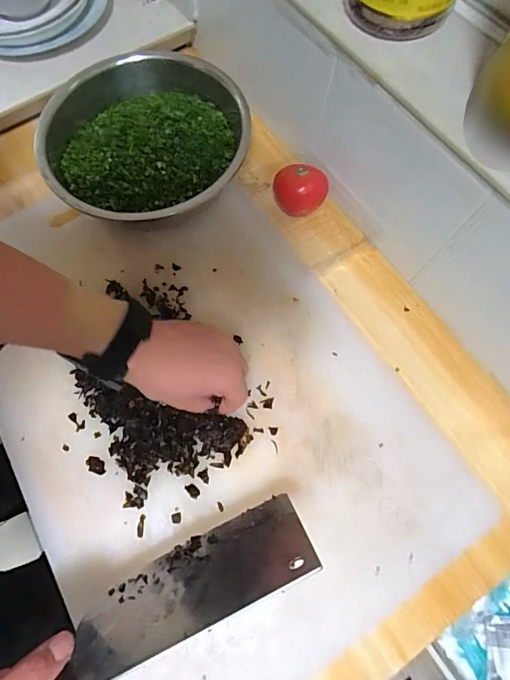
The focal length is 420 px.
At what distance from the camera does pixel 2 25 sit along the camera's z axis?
21.22 inches

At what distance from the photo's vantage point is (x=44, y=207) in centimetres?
53.4

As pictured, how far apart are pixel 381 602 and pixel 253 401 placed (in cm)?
20.8

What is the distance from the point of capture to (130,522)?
0.43m

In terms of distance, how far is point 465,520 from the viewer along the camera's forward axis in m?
0.45

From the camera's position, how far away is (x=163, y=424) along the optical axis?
1.426 feet

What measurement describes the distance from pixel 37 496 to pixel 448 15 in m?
0.61

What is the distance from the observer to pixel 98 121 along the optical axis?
1.698ft

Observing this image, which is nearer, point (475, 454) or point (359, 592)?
point (359, 592)

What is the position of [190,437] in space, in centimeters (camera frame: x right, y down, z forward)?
(-6.9, 9.8, 44.4)

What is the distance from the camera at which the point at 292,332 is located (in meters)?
0.49

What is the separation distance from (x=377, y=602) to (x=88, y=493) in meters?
0.29

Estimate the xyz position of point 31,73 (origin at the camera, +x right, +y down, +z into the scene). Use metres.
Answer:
(-0.342, -0.407, 0.562)

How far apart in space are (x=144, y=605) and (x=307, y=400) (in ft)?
0.76

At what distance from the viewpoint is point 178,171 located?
0.48m

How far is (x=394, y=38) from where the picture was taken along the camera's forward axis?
35.9cm

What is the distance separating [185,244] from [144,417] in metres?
0.21

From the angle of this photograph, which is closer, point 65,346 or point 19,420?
point 65,346

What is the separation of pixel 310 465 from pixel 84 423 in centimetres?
24.3

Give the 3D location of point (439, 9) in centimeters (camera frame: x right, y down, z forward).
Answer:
(15.7, -28.2, 33.3)

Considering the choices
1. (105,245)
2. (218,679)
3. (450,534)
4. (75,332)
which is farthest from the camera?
(105,245)

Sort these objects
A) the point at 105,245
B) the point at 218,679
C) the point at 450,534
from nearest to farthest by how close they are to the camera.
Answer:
1. the point at 218,679
2. the point at 450,534
3. the point at 105,245

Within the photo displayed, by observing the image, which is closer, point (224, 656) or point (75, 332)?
point (75, 332)
